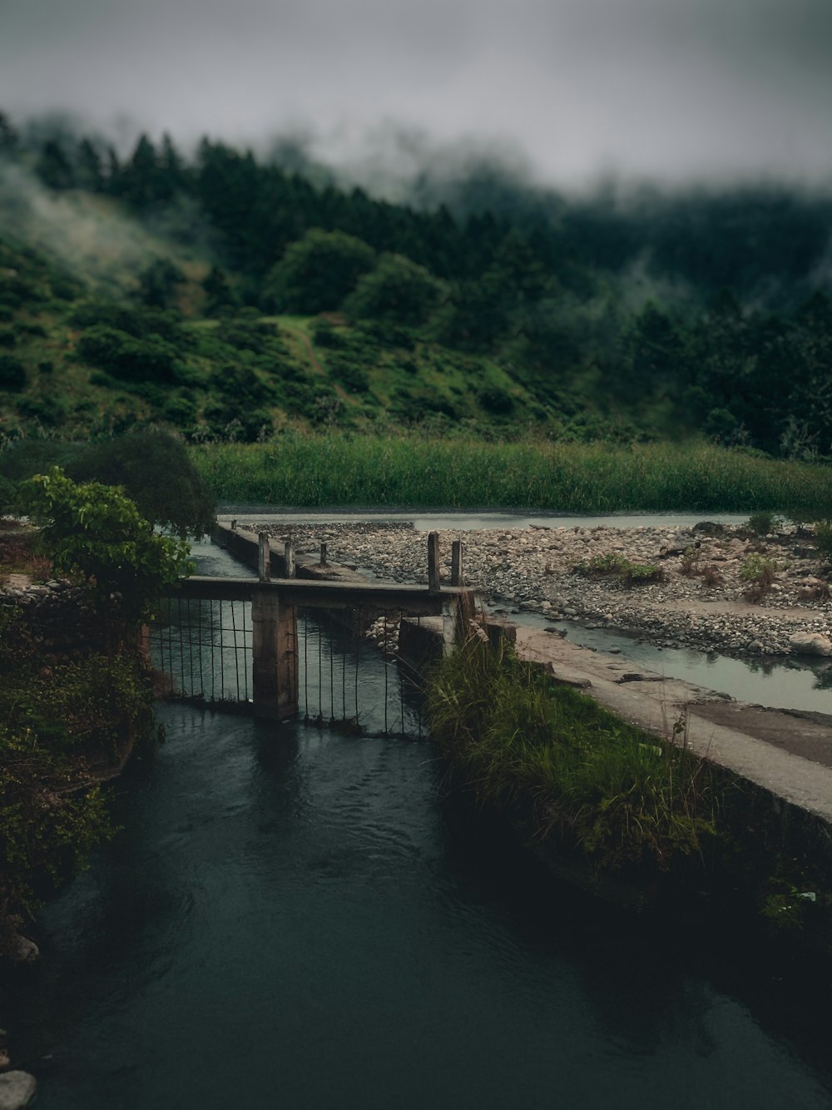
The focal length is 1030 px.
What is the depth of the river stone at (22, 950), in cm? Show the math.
Opposite edges: (4, 950), (39, 950)
Physical size ~ 29.1 cm
Size in pixels = 39 - 4 = 35 px
Depth = focal length * physical size / size in pixels = 1030 * 29.1 / 35 = 856.4 cm
